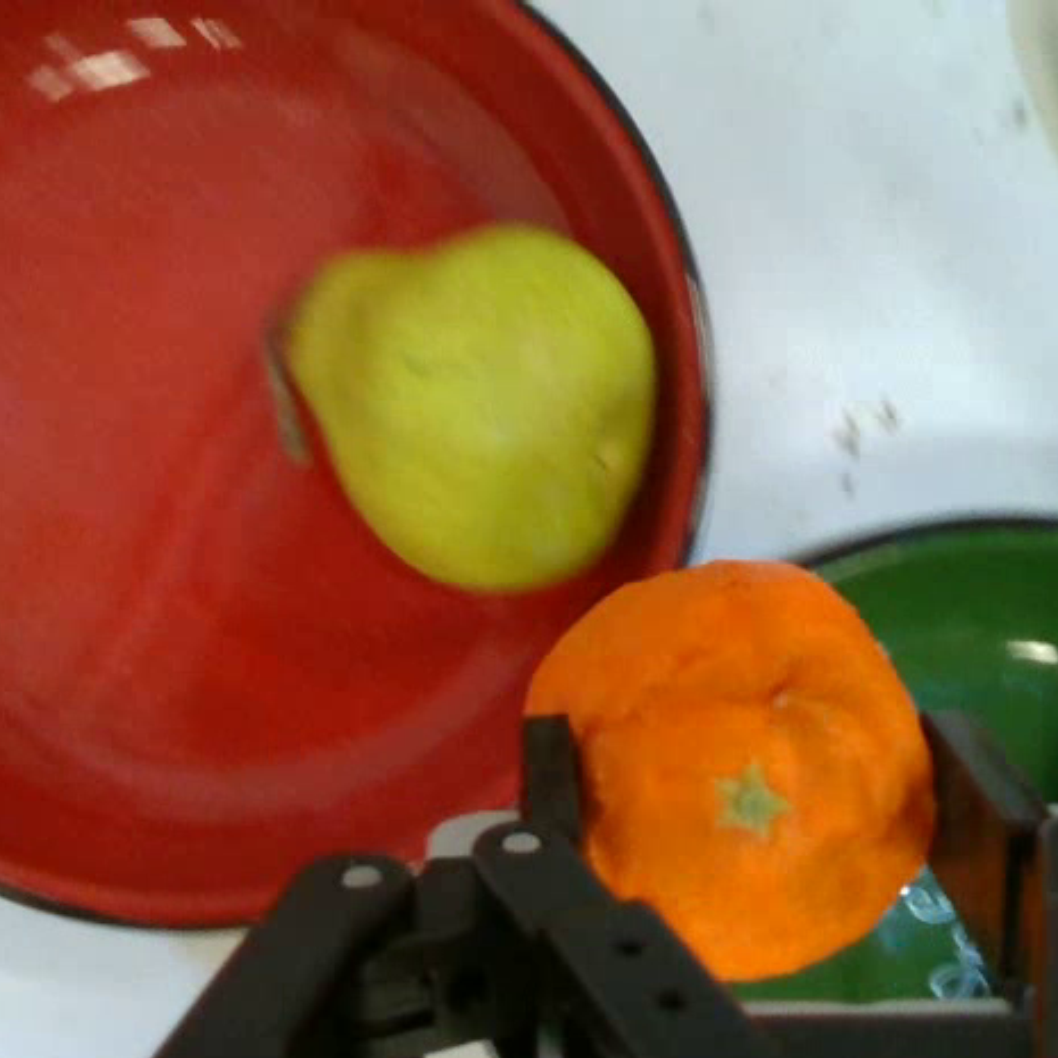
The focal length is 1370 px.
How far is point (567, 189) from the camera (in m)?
0.348
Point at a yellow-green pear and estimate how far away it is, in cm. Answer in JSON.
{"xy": [472, 403], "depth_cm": 28.0}
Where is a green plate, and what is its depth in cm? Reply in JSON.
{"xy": [1043, 615], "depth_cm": 33.2}
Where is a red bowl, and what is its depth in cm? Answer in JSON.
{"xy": [39, 567], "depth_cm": 35.7}
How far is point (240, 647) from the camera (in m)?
0.352
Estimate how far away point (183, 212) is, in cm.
36.4
